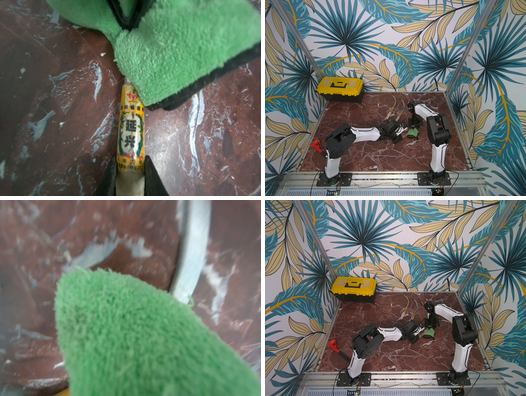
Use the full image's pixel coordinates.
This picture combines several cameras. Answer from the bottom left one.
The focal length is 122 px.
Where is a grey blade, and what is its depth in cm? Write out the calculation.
Location: (191, 254)
Endpoints: (180, 247), (206, 251)
Size in pixels = sqrt((206 - 180)^2 + (251 - 247)^2) = 26 px
Physical size: about 1.5 cm
Distance = focal length * physical size / size in pixels = 122 * 1.5 / 26 = 7.0 cm
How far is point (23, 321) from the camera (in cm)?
8.4
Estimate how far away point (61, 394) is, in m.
0.124
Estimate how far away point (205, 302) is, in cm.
8.7
